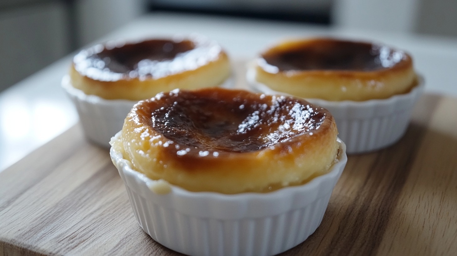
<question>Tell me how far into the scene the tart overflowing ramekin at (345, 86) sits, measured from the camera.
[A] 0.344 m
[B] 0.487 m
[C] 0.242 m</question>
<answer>A</answer>
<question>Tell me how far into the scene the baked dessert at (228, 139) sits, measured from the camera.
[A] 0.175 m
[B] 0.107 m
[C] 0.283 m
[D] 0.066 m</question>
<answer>C</answer>
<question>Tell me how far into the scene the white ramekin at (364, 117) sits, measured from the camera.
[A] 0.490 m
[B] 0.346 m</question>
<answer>B</answer>
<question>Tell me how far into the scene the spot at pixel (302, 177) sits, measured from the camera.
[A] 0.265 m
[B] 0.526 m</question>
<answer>A</answer>
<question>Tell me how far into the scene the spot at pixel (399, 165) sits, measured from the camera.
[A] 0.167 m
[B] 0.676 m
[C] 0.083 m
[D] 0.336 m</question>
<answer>D</answer>
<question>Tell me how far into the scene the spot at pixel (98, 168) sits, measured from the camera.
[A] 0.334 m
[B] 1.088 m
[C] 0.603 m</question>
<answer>A</answer>
